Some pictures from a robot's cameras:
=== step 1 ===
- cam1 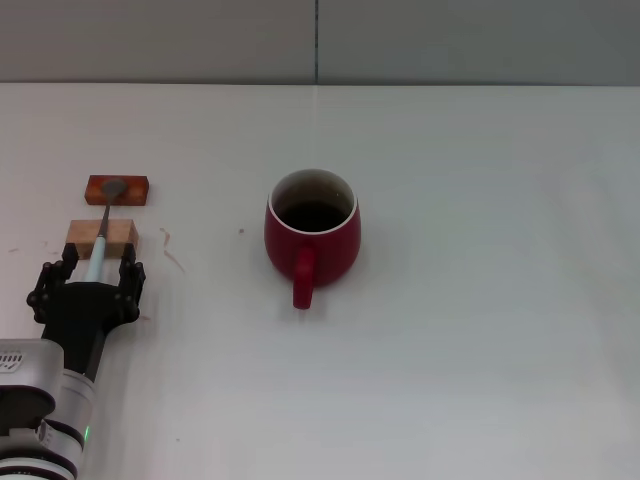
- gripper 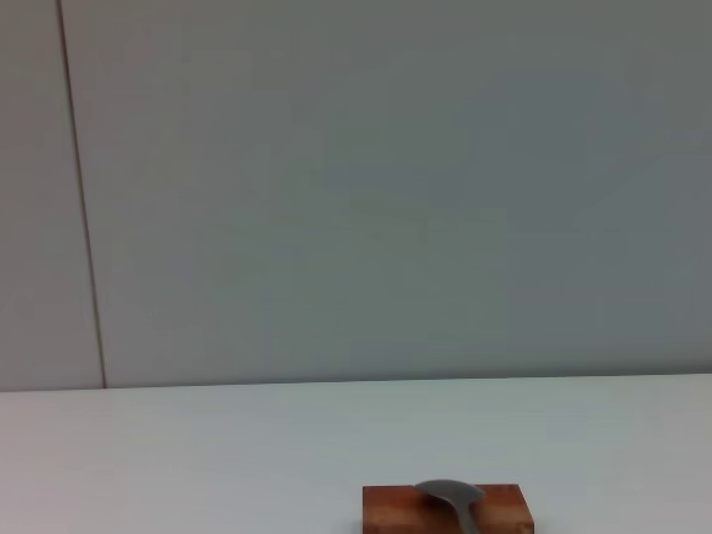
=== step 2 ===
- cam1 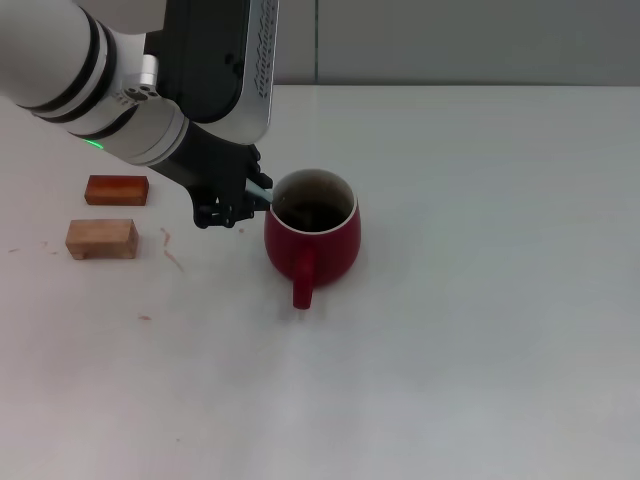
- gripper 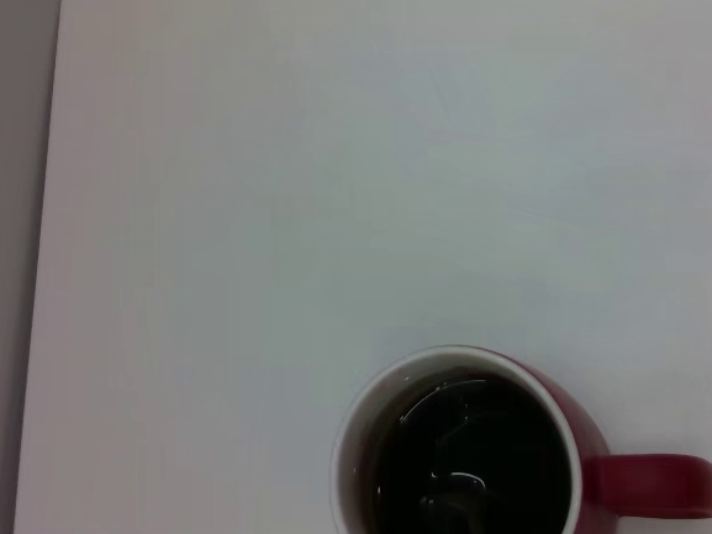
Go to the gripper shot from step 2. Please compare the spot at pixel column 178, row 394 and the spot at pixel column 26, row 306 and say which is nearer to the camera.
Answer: The spot at pixel column 178, row 394 is the nearer one.
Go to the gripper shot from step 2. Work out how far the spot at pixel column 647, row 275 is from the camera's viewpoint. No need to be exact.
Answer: 31 centimetres or so.
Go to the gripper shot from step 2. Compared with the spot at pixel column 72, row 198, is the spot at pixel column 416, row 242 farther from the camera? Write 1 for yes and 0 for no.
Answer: 0
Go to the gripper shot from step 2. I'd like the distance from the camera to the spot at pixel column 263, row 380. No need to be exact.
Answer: About 35 centimetres from the camera.
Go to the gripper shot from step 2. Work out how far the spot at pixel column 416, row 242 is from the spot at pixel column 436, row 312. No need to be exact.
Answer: Looks like 4 centimetres.
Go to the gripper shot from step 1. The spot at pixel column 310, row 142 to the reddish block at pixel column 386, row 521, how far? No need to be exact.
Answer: Just about 24 centimetres.
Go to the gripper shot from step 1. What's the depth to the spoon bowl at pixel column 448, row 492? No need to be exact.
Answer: Roughly 27 centimetres from the viewpoint.
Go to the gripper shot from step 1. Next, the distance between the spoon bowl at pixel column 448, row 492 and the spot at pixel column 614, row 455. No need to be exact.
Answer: It comes to 13 centimetres.
